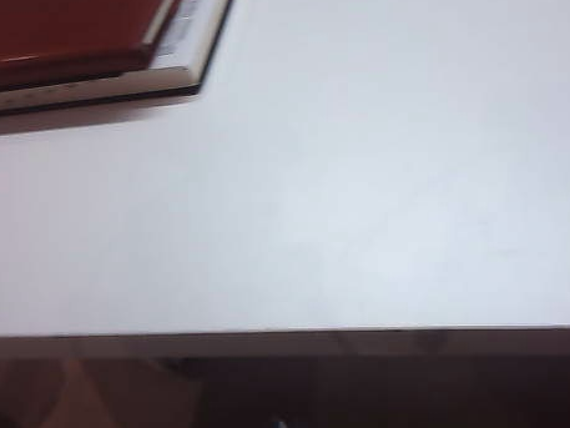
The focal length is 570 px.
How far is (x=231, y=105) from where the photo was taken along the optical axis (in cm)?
40.1

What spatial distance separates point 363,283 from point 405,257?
25 mm

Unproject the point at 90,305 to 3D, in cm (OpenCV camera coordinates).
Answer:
(-10.2, 4.8, 31.2)

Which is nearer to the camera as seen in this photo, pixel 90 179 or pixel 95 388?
pixel 90 179

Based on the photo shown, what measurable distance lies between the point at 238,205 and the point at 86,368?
1.007 meters

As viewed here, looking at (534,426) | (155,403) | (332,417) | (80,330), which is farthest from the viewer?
(155,403)

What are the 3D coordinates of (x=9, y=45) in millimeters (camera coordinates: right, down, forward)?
(-204, -125, 440)

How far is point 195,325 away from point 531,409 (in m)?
0.834

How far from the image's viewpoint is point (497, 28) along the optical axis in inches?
15.16

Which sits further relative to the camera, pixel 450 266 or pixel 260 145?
pixel 260 145

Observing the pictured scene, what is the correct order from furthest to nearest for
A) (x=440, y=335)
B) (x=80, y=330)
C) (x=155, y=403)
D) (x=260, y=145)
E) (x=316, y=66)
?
(x=155, y=403) > (x=316, y=66) > (x=260, y=145) > (x=80, y=330) > (x=440, y=335)

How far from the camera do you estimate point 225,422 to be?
1.053 meters

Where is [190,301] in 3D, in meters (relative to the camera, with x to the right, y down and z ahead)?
(-0.048, 0.045, 0.297)

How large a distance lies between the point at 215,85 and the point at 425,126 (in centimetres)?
16.6

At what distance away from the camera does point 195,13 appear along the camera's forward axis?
0.456m

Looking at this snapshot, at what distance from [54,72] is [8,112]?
0.232ft

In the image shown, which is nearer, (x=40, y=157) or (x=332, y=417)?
(x=40, y=157)

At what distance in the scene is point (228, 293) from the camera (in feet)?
0.963

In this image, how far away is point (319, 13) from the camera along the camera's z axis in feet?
1.498

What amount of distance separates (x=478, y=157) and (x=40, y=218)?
26.9 centimetres

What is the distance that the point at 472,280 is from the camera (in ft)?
0.858

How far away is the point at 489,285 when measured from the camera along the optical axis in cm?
25.8

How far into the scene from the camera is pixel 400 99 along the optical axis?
1.185 ft
